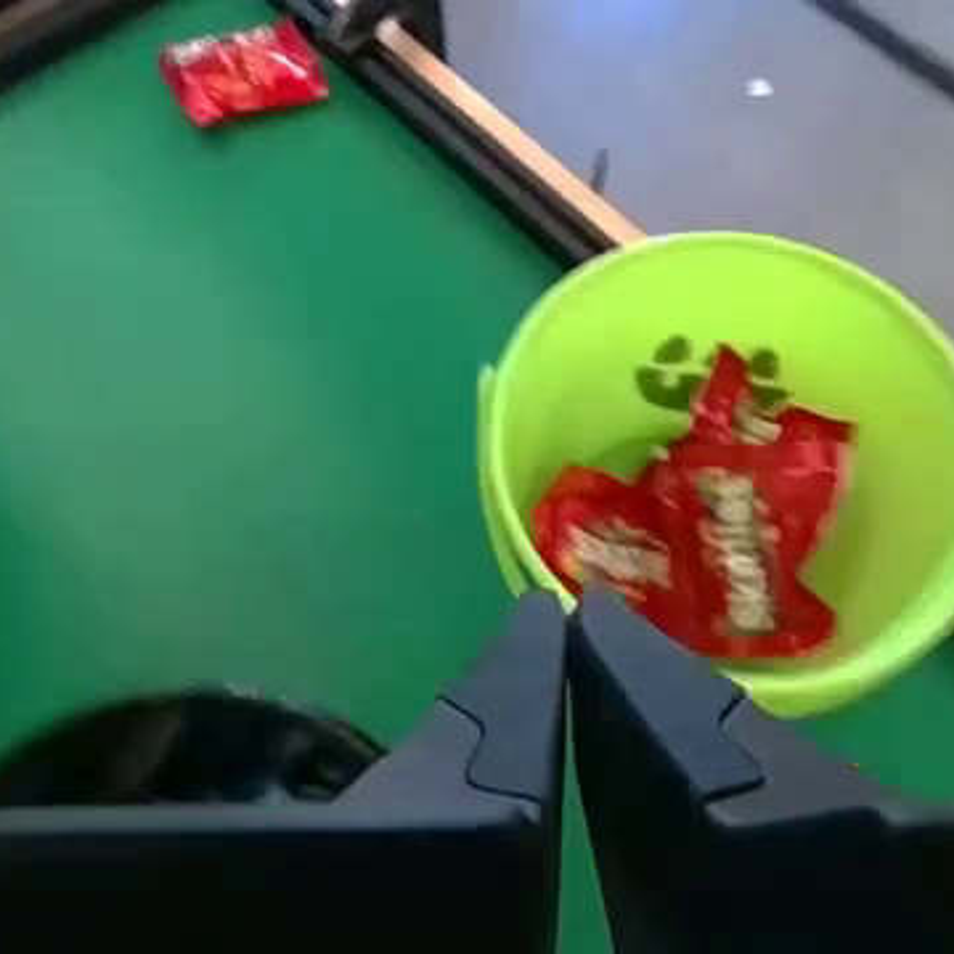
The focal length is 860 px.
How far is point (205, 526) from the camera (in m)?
0.360
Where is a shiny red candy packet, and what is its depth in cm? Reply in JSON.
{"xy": [239, 75], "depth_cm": 44.4}
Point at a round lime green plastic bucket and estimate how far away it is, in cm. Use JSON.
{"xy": [586, 396], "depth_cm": 31.4}
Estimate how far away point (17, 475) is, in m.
0.369
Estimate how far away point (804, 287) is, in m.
0.280
